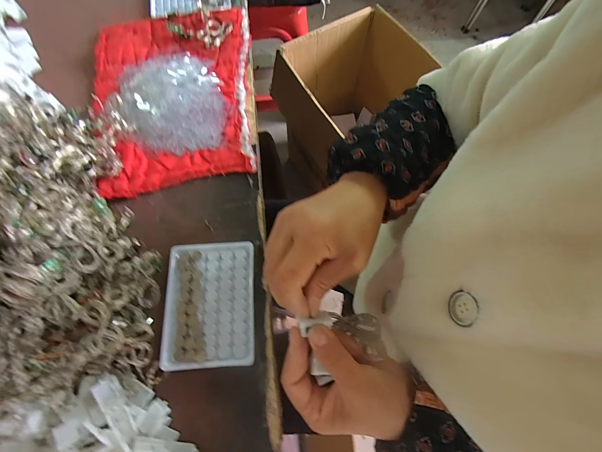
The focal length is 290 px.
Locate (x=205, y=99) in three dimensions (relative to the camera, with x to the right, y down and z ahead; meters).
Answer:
(-0.135, -0.178, 0.407)

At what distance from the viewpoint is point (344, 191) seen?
0.806ft

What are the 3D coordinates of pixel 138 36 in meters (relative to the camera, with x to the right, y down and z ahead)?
(-0.254, -0.297, 0.453)

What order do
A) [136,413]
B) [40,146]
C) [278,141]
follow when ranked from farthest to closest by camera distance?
1. [278,141]
2. [40,146]
3. [136,413]

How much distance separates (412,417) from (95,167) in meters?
0.426

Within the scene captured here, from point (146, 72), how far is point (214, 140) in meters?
0.148

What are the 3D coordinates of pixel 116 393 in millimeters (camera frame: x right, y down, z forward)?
(-173, 156, 270)

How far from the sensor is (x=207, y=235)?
0.349 meters

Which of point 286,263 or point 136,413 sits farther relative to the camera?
point 136,413

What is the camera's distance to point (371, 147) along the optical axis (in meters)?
0.253

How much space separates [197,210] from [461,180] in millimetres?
290

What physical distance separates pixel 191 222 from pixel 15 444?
24.5 cm

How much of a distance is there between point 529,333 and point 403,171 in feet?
0.469

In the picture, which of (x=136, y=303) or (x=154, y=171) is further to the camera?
(x=154, y=171)

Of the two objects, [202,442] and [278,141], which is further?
[278,141]

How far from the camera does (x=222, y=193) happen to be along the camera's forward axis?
37.4cm

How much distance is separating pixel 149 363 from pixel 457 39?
5.767 feet

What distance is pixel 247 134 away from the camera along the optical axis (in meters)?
0.397

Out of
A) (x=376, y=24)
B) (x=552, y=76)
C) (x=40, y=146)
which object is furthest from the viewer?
(x=376, y=24)

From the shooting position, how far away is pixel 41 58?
44.6 cm

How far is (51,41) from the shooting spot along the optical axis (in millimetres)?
457

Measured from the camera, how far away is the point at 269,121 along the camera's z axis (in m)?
1.268

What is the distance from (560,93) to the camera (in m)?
0.176
